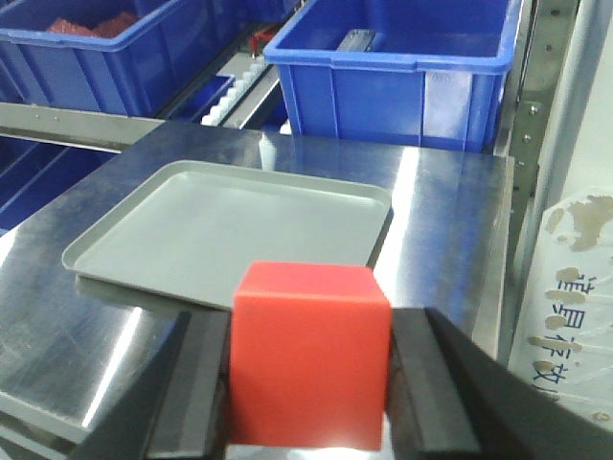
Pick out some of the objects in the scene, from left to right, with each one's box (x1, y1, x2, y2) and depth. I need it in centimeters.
blue plastic bin: [0, 0, 238, 115], 86.6 cm
blue plastic bin: [0, 138, 114, 235], 146.8 cm
gray tray: [62, 161, 391, 309], 60.1 cm
blue plastic bin: [264, 0, 521, 151], 65.0 cm

